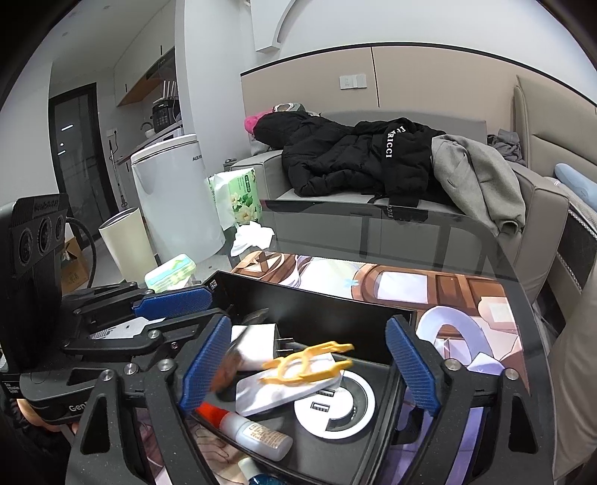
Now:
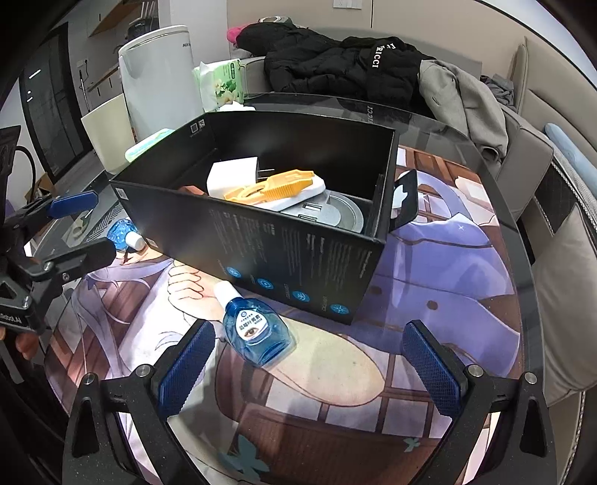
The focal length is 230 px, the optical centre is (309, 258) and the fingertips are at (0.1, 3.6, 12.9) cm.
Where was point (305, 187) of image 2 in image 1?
[320, 380]
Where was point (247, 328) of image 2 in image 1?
out of view
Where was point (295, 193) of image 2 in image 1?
[310, 385]
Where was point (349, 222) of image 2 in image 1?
[361, 402]
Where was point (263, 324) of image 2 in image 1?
out of view
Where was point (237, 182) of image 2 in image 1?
[257, 356]
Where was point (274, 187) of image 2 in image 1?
[292, 379]
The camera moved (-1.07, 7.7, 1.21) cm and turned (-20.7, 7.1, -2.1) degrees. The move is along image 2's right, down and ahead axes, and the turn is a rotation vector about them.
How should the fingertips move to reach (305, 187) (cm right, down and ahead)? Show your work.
In image 1: (320, 380)
Lens distortion: too large to triangulate
Depth by eye ≈ 15.5 cm
Right of the camera ≈ -0.3 cm
Down from the camera ≈ -5.0 cm
Offset = (right, down, depth) - fingertips = (-0.3, -5.0, 15.5) - (0.1, 3.6, 12.9) = (-0.4, -8.6, 2.6) cm
Between the fingers? no
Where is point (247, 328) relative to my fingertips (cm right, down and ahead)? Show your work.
In image 1: out of view, so can't triangulate
Depth by eye ≈ 10.9 cm
Right of the camera ≈ -3.1 cm
Down from the camera ≈ 3.5 cm
Offset = (right, down, depth) - fingertips = (-3.1, 3.5, 10.9) - (0.1, 3.6, 12.9) = (-3.2, -0.1, -2.0) cm
Between the fingers? maybe
